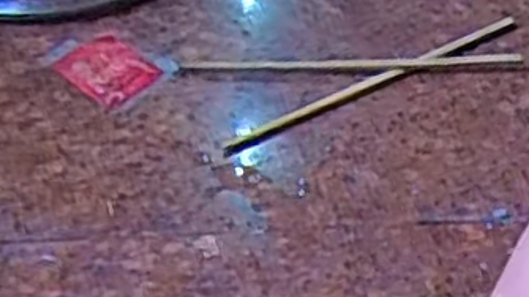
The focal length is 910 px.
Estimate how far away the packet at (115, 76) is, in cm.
62.3
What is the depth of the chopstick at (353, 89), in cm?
62.3
